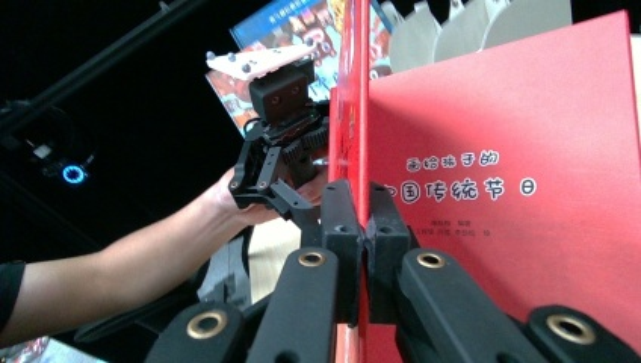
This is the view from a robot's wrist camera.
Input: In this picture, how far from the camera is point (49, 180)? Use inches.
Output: It's roughly 44.7in from the lens.
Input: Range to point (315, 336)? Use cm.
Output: I'd say 4.9cm.
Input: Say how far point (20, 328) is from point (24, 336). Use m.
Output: Roughly 0.014m.
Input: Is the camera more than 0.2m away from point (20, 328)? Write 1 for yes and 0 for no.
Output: 1
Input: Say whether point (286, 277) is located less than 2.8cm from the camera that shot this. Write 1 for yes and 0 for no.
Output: 0
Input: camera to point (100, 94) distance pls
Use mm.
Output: Close to 1054mm.
